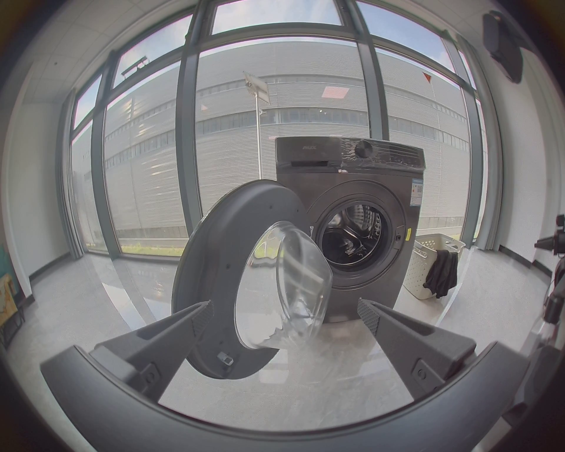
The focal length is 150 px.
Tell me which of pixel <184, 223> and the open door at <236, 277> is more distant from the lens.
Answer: Probably pixel <184, 223>.
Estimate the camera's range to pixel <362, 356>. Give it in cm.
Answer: 48.3 centimeters from the camera.
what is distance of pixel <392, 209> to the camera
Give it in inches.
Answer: The camera is 20.0 inches from pixel <392, 209>.
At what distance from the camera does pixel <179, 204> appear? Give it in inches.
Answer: Looks like 45.4 inches.
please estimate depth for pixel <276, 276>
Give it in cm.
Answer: Roughly 26.4 centimeters.
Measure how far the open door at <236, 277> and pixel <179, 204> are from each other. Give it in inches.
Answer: Somewhere around 50.2 inches.
